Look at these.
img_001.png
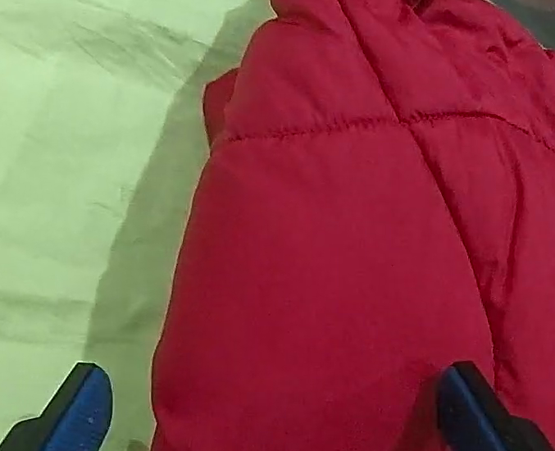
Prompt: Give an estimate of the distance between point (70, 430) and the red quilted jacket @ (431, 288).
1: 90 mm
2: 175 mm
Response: 1

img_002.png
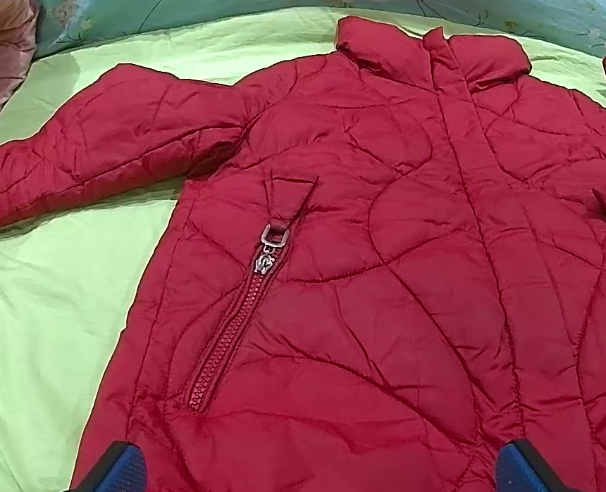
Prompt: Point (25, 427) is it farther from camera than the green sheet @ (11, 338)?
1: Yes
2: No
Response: 2

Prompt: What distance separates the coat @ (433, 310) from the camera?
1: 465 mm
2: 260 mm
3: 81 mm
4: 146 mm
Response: 2

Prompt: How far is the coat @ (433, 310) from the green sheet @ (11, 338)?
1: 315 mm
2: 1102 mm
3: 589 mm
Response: 1

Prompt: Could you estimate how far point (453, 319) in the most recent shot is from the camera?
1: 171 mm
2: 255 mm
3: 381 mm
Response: 2

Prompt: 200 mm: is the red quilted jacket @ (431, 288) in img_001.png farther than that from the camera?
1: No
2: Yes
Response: 1

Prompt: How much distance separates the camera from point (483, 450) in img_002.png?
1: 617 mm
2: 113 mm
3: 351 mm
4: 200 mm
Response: 4

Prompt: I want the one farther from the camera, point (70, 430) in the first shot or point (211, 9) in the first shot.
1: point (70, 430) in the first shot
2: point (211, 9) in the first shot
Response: 2

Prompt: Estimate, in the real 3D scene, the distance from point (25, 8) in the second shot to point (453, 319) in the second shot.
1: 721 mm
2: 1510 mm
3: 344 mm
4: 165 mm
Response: 1

